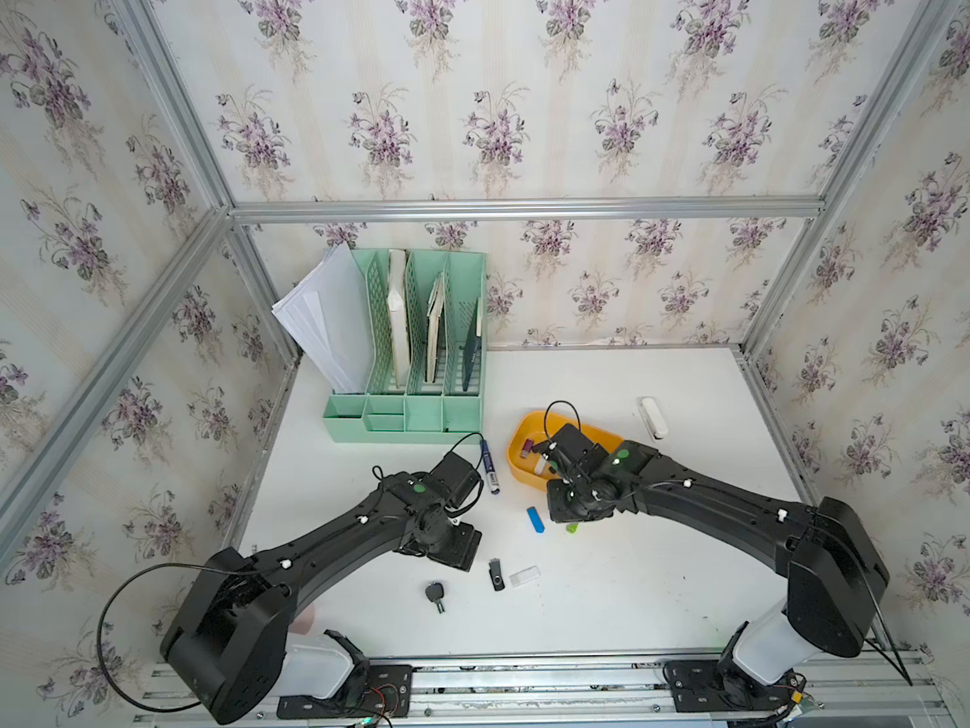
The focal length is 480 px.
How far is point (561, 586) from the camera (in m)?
0.855
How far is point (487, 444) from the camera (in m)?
1.045
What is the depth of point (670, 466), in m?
0.577
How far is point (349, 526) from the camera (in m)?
0.520
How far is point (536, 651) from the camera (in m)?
0.790
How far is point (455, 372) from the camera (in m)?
1.182
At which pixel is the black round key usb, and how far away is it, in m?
(434, 592), 0.815 m
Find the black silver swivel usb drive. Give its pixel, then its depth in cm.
(495, 566), 87.3 cm
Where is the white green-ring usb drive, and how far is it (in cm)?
(504, 542), 90.7 cm
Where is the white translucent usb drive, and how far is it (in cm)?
(527, 574), 86.7 cm
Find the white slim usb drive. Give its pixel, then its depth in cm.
(563, 565), 88.2 cm
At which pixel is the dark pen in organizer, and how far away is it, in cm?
(465, 380), 112.2 cm
